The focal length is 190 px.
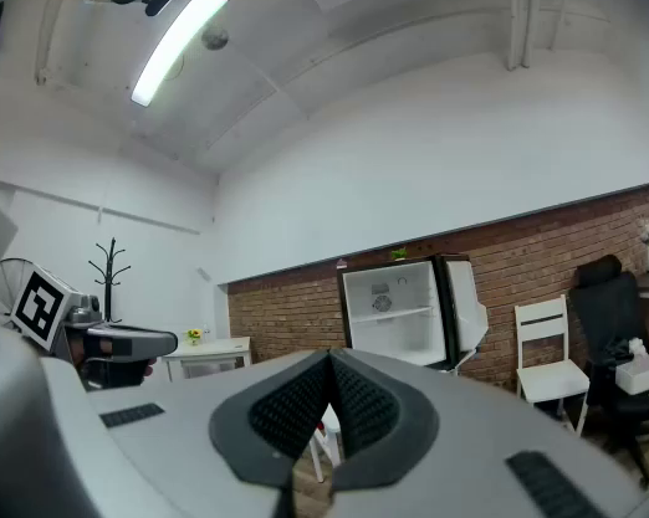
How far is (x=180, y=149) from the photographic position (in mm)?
2042

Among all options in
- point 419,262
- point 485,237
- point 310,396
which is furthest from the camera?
point 485,237

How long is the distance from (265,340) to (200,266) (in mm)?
1320

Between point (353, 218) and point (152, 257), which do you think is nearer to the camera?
point (353, 218)

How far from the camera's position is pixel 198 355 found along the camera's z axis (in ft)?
4.409

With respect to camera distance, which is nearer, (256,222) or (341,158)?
(341,158)

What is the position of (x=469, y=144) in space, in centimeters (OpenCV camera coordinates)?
(105.9, -83.6, 104.5)

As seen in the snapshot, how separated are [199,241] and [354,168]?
7.218 feet

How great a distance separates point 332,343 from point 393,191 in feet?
4.292

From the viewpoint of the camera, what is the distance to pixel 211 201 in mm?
2568

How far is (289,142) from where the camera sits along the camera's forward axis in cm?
194.7

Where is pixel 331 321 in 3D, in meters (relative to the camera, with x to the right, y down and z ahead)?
(0.058, 0.527, 1.547)

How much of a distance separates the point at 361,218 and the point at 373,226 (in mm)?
125

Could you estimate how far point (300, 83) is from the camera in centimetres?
149.1

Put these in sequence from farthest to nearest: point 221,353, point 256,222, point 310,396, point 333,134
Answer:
point 256,222 > point 333,134 > point 221,353 > point 310,396

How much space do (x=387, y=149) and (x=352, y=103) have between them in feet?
2.536

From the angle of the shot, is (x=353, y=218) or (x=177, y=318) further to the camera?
(x=177, y=318)

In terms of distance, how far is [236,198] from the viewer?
7.562ft

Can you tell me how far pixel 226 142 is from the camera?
2.094m

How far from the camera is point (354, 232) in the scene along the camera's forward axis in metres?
1.422

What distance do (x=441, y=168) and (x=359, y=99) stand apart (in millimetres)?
1157

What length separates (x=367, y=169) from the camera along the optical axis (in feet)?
4.691

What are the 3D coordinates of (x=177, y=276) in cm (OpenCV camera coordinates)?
(-179.8, 21.5, 194.9)
